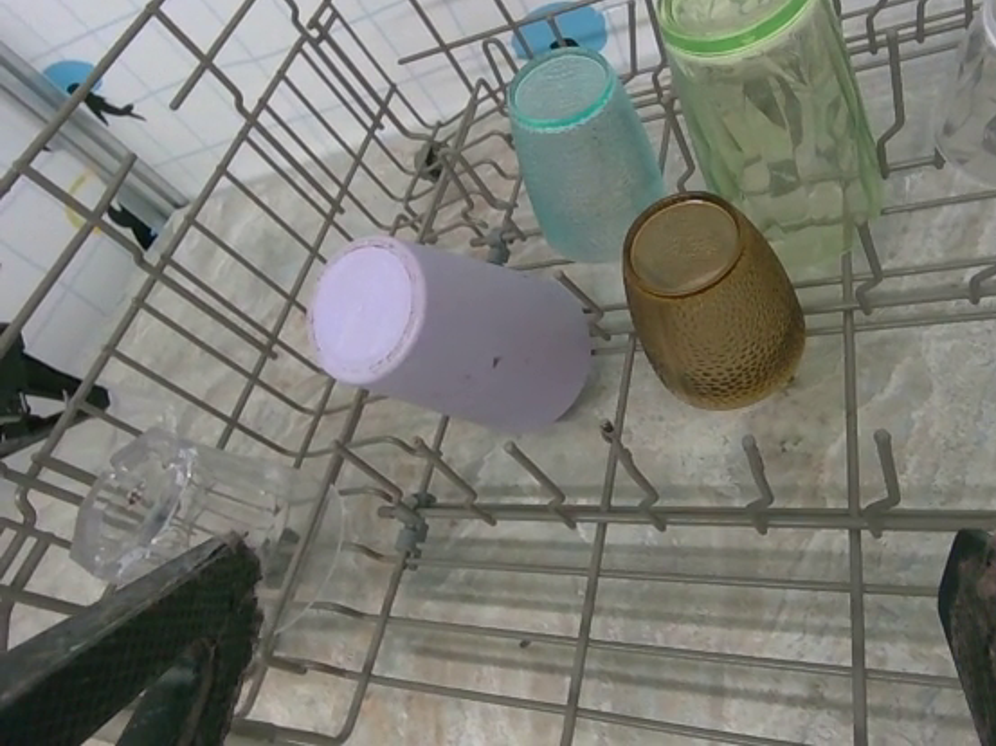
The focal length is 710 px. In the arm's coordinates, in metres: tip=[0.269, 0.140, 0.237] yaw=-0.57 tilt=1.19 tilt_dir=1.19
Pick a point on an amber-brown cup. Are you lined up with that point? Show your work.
Amber-brown cup: pixel (717, 321)
Spot straight below the gripper: below the image
Gap right in the image ≈ -0.005 m
Gap up in the image ≈ 0.135 m
Image right, in the arm's axes = (cos(yaw), sin(yaw)) = (cos(-0.57), sin(-0.57)) = (0.842, -0.540)
Image up, in the arm's axes = (-sin(yaw), cos(yaw)) = (0.540, 0.842)
Move = gap right × image right + gap up × image up = -0.005 × (0.842, -0.540) + 0.135 × (0.540, 0.842) = (0.069, 0.116) m
New position = tip + move = (0.269, 0.140) + (0.069, 0.116) = (0.338, 0.256) m
Distance to move = √(0.069² + 0.116²) = 0.135 m
Lined up (within 0.02 m)? 0.135 ≥ 0.02, so no
